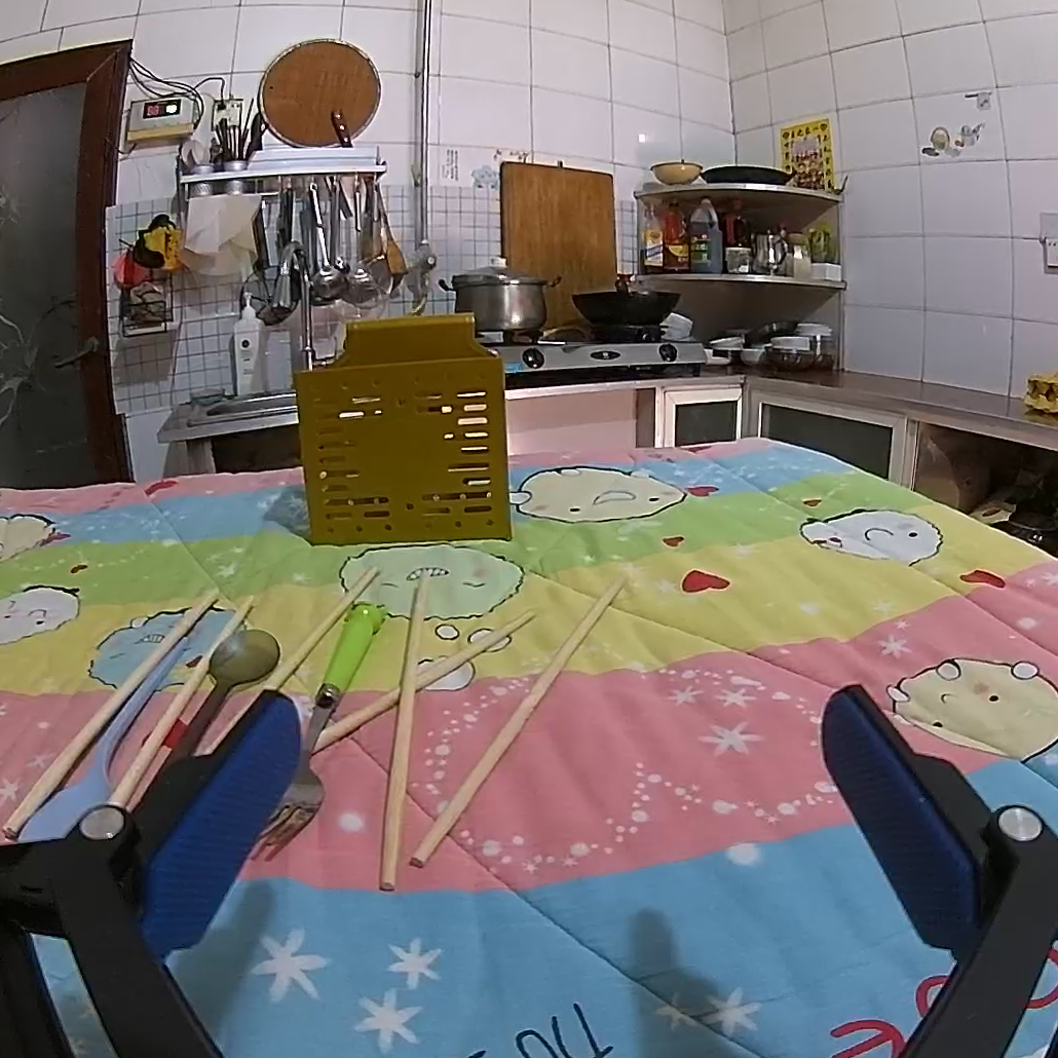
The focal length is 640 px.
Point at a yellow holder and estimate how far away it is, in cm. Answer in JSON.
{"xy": [404, 454], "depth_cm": 43.7}
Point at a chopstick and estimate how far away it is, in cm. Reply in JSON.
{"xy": [575, 639], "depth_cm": 30.1}
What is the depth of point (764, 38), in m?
1.95
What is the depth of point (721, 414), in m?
1.75
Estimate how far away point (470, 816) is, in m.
0.19
